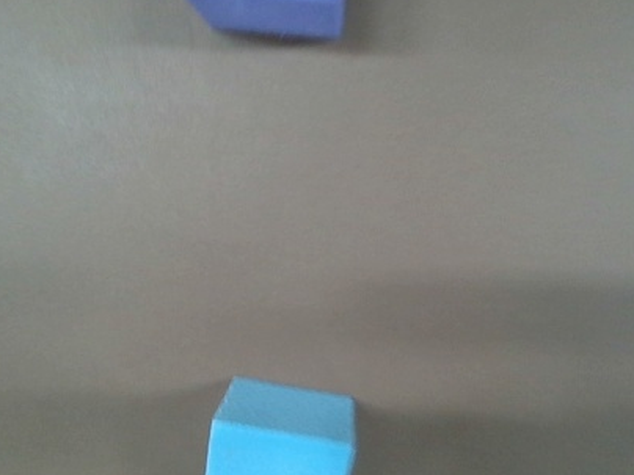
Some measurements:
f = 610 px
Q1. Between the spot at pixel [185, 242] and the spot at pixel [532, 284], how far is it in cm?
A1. Roughly 16.7 cm.

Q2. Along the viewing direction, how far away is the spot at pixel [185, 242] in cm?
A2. Around 29.3 cm.

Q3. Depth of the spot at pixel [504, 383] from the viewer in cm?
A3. I'd estimate 29.2 cm.

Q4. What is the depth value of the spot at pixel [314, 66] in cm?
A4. Looks like 28.5 cm.

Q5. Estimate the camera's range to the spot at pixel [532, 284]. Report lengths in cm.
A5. Depth: 28.9 cm.

